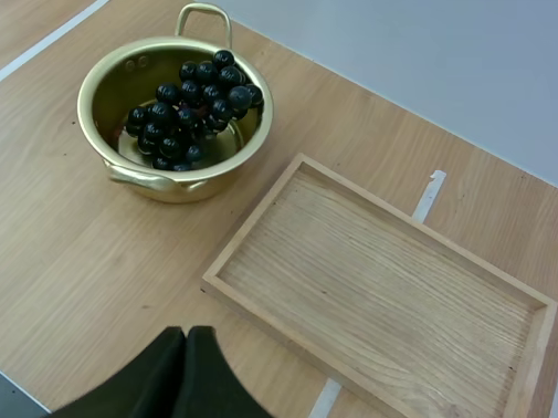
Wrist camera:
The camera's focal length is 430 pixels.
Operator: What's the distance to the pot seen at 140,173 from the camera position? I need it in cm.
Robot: 30.1 cm
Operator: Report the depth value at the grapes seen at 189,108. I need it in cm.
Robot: 38.7 cm
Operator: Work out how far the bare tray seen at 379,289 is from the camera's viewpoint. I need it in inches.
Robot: 14.6 in
